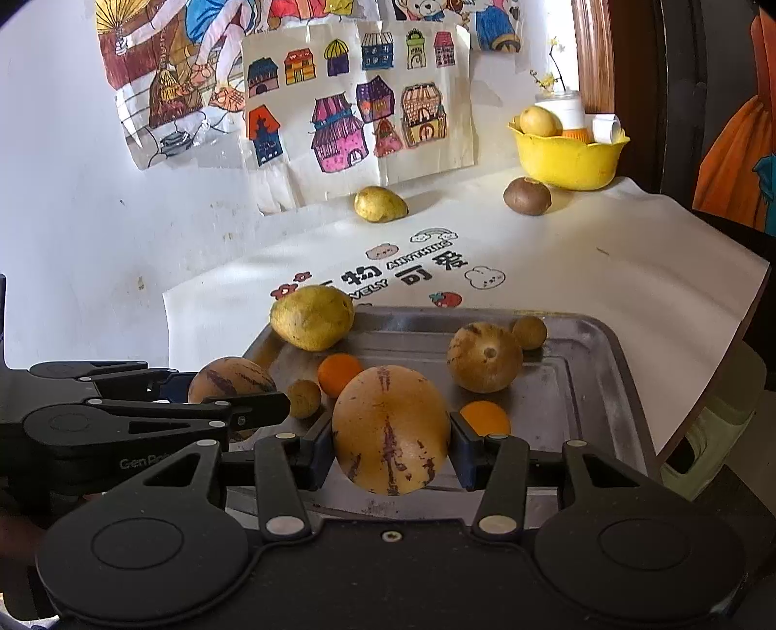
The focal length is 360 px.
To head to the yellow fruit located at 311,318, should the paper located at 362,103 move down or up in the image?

down

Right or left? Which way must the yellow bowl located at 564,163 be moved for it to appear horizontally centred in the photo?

left

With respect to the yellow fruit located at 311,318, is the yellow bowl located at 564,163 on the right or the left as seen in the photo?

right

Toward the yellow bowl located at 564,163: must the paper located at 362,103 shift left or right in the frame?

right

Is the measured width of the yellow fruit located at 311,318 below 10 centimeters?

yep

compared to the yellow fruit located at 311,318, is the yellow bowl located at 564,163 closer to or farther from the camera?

farther

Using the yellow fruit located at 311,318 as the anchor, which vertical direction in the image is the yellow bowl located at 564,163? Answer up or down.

up

